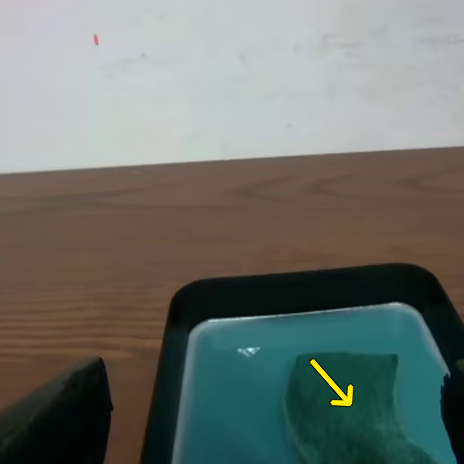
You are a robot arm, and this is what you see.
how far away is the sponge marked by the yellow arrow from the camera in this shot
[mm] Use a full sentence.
The distance between the lens and the sponge marked by the yellow arrow is 241 millimeters.
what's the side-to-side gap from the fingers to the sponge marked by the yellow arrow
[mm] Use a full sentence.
The arm's lateral step to align the jaws with the sponge marked by the yellow arrow is 40 millimeters to the right.
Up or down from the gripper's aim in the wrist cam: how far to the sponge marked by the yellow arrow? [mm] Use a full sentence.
To bring the jaws onto the sponge marked by the yellow arrow vertically in the wrist view, the gripper should travel 121 millimeters down.
